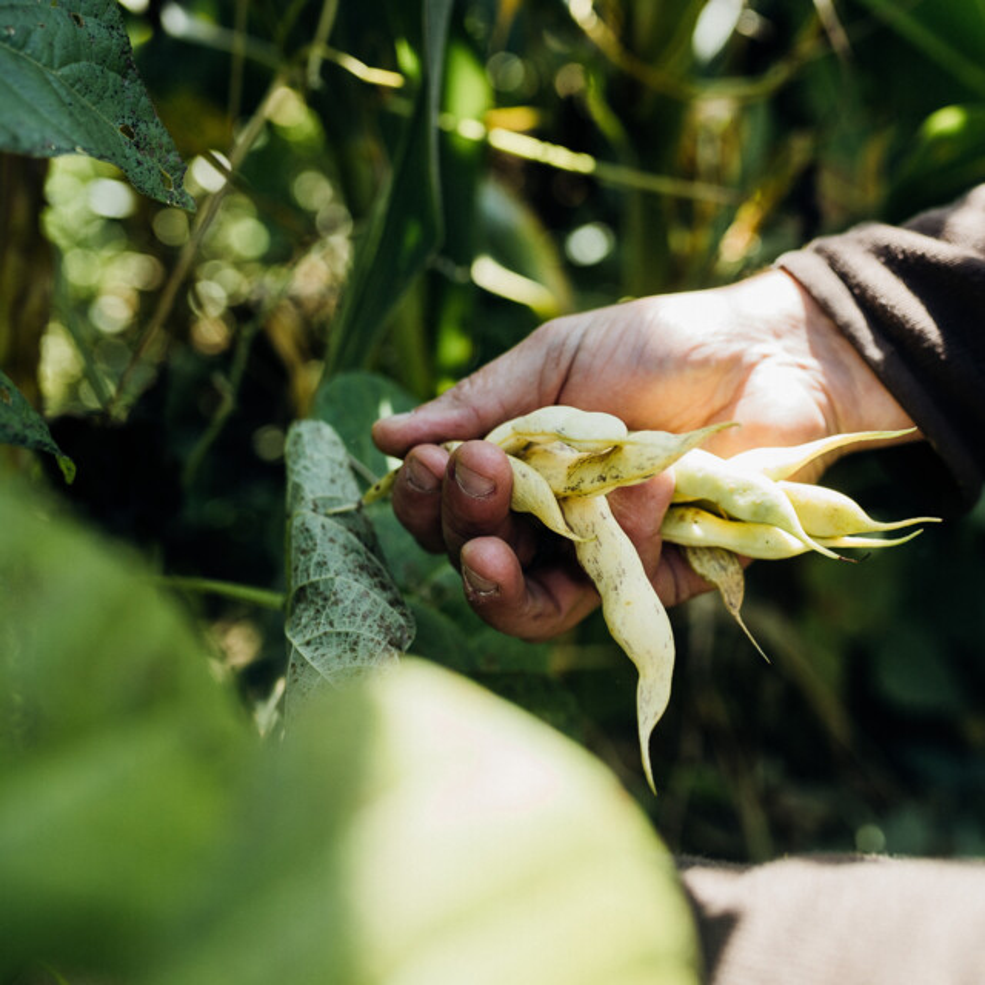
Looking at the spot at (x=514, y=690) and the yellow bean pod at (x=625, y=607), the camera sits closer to the yellow bean pod at (x=625, y=607).
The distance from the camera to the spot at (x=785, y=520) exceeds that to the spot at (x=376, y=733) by 17.2 centimeters.
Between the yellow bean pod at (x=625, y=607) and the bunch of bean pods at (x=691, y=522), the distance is 6.0 centimeters.
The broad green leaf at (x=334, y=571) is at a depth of 46.9 centimeters.
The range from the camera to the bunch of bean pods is 51.0 centimeters.
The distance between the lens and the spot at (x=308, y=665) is 44.5 centimeters.
